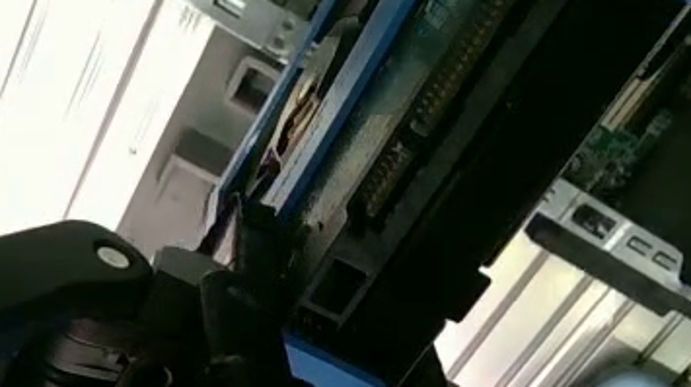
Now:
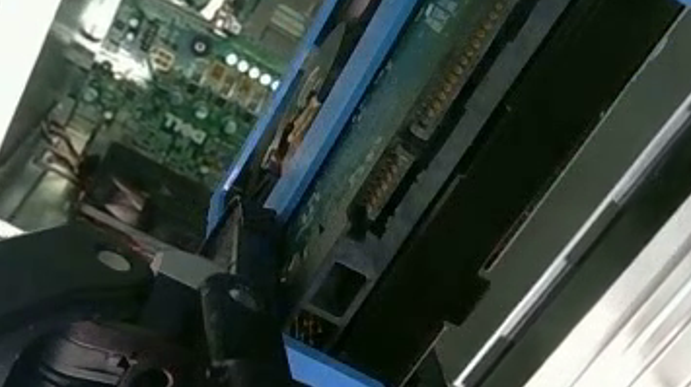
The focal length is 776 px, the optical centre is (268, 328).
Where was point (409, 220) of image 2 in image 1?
moved
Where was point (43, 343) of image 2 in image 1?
on the gripper
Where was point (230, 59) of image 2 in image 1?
out of view
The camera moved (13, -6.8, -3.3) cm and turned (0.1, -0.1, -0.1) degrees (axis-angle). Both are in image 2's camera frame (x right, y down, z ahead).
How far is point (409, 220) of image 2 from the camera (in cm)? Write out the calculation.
Match in image 1: it moved, so can't triangulate
Estimated depth ≈ 12.0 cm
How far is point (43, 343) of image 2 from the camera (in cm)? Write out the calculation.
Match in image 1: it moves with the camera, so can't triangulate
Estimated depth ≈ 10.0 cm
